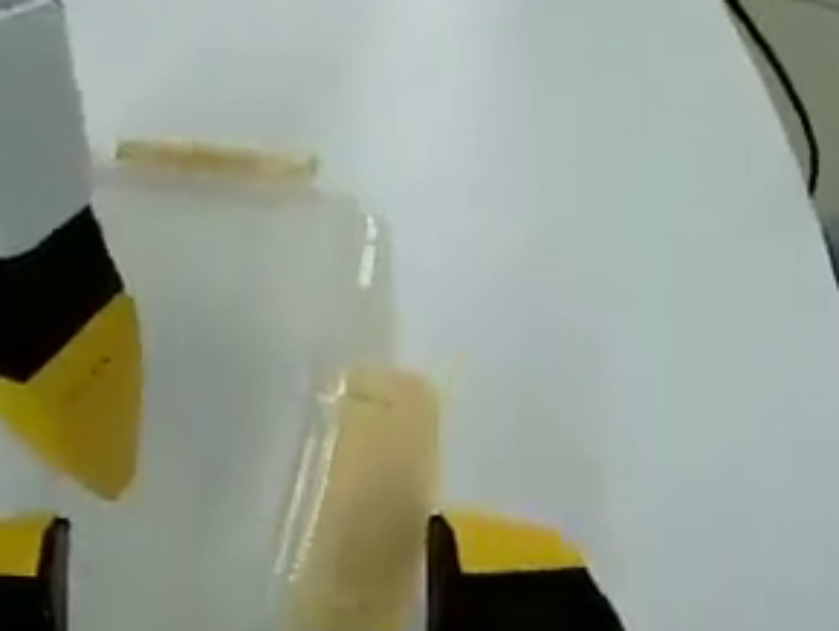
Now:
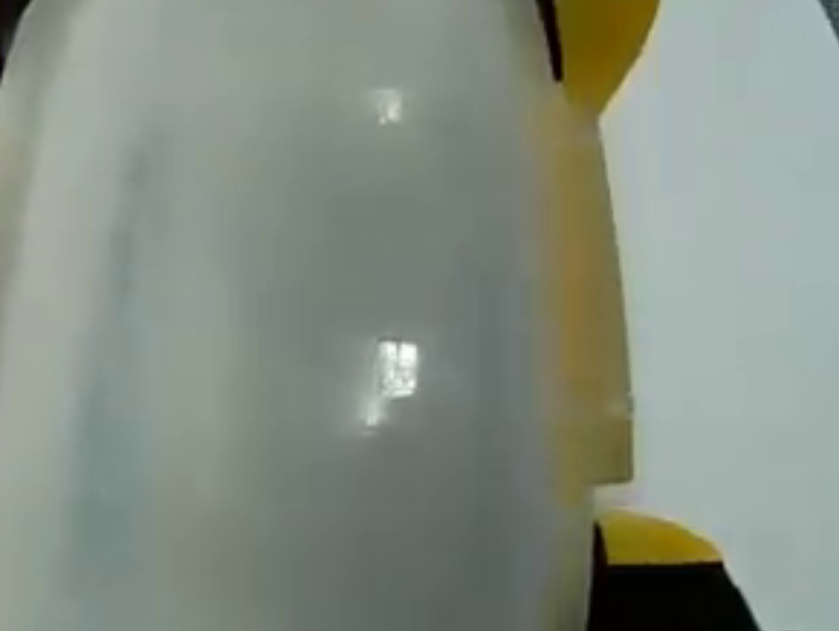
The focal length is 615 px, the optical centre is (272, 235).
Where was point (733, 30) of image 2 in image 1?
[758, 517]
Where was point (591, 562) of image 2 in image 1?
on the gripper
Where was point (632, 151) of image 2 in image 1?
out of view
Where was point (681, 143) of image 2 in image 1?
out of view
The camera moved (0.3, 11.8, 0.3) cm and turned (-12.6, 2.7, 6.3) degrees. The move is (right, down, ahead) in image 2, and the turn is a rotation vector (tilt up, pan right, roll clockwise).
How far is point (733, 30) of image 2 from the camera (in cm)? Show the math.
In image 1: (758, 517)
Lens distortion: too large to triangulate
Estimated depth ≈ 16.5 cm
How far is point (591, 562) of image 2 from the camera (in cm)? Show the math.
In image 1: it moves with the camera, so can't triangulate
Estimated depth ≈ 8.2 cm
